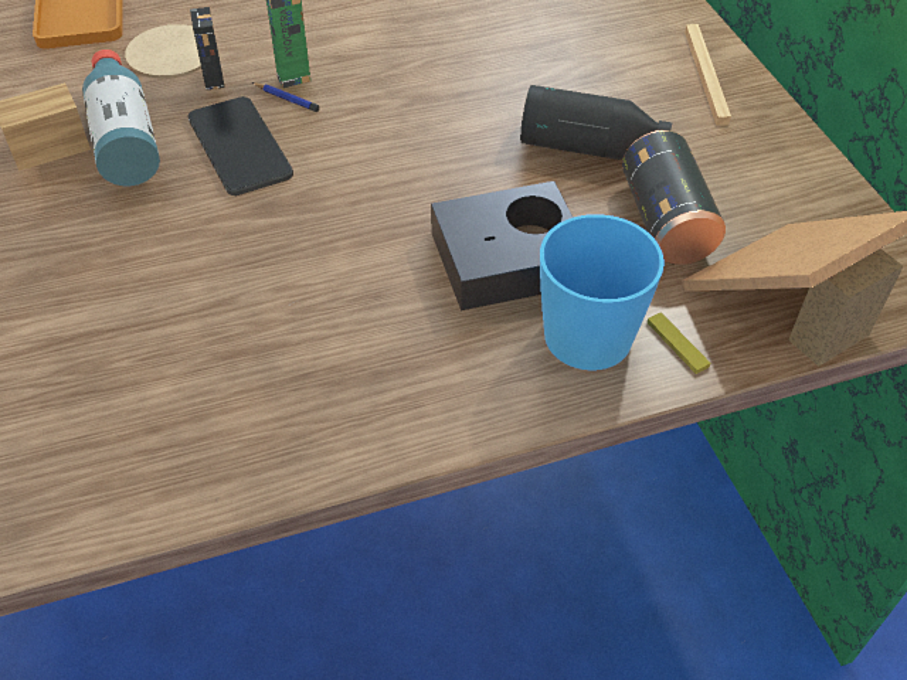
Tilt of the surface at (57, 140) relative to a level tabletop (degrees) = 90 deg
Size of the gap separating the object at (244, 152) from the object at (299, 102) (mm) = 22 millimeters
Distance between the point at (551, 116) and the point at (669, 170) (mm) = 142 millimeters
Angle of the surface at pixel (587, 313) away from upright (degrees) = 5 deg
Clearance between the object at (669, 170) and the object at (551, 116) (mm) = 14 millimeters
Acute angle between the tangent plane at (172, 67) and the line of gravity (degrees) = 89 deg
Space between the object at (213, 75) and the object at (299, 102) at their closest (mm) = 29 millimeters
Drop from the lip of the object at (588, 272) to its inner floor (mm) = 92 millimeters
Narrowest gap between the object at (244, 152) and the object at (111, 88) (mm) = 42 millimeters
